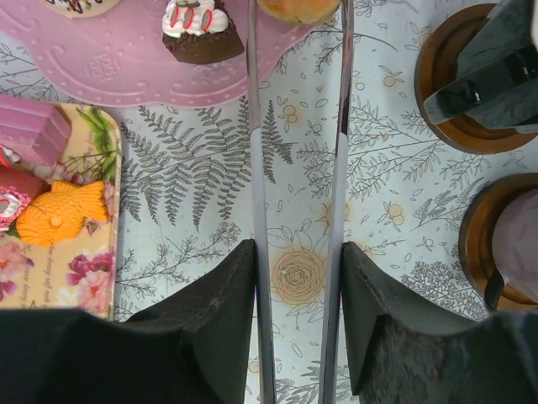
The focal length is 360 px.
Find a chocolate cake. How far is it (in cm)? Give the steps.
Pixel: (202, 39)
Endpoints: (164, 32), (236, 32)
Span in pixels = 236 - 164 = 72 px
Real span: about 4.5 cm
Distance from the camera = focal length * real span / span in pixels = 360 * 4.5 / 72 = 22.5 cm
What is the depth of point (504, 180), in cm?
27.1
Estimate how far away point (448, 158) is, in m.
0.277
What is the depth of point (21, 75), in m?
0.258
